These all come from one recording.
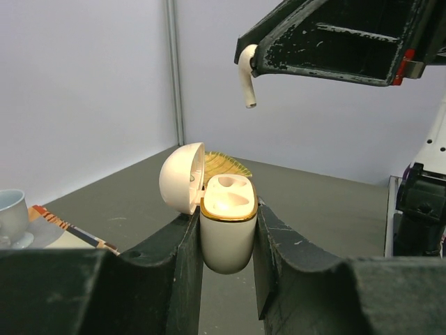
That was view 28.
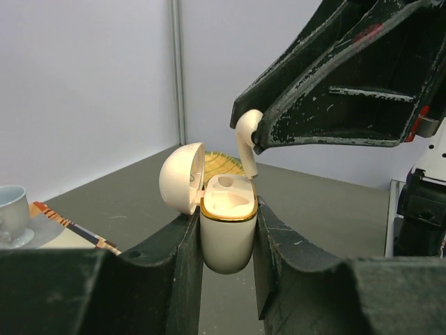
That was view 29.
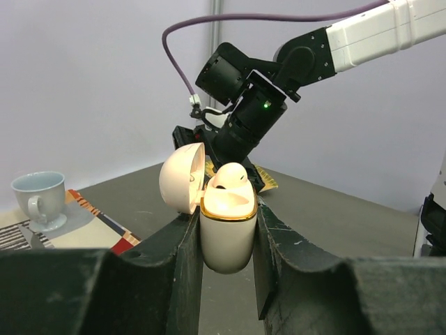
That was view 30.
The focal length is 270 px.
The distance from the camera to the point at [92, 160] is 0.72 m.
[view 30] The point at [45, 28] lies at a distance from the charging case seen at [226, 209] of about 0.67 m.
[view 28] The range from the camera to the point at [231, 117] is 0.93 m.
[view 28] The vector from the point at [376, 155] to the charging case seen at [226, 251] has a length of 0.76 m.
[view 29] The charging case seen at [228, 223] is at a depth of 0.11 m.
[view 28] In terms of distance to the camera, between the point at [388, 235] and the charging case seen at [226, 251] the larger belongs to the point at [388, 235].
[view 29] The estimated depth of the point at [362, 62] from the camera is 0.12 m.
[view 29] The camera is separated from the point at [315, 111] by 0.12 m.
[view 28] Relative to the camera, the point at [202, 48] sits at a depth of 0.90 m.
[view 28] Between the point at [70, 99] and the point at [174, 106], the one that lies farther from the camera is the point at [174, 106].
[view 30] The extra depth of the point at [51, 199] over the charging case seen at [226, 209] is 0.39 m.
